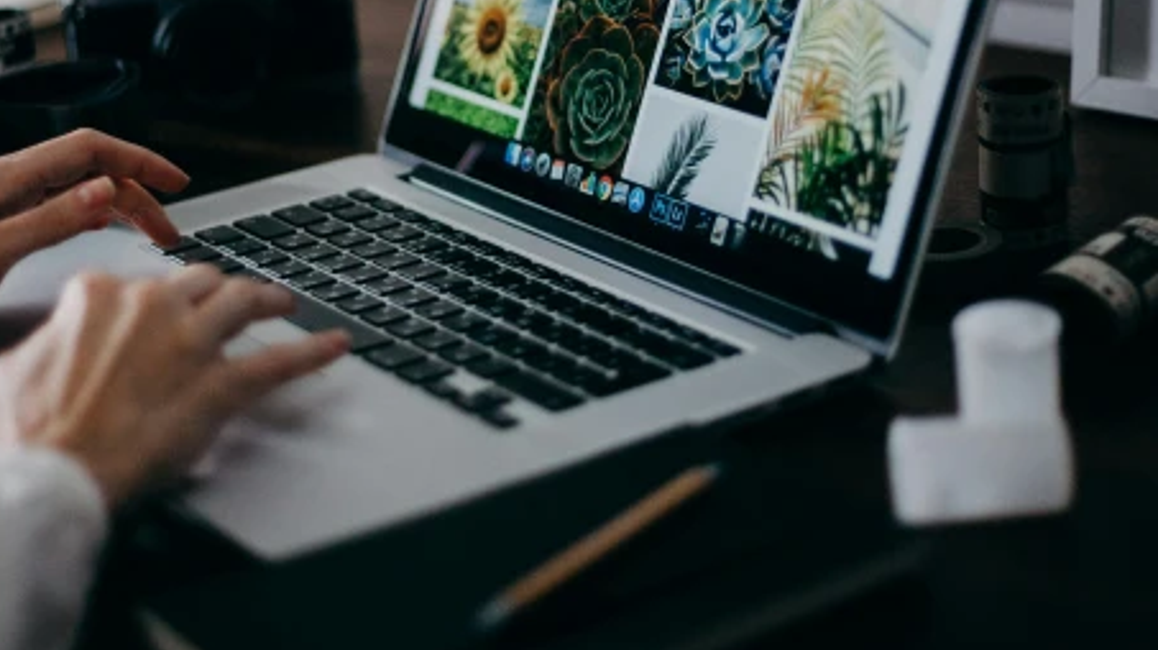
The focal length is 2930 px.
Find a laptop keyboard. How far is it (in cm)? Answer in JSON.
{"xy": [453, 308], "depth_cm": 104.6}
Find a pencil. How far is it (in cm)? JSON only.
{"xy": [591, 548], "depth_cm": 85.4}
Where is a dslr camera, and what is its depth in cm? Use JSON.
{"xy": [221, 16], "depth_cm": 135.0}
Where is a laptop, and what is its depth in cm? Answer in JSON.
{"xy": [637, 88], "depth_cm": 109.9}
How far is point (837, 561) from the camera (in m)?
0.862
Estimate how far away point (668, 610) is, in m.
0.846
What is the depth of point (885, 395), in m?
1.007
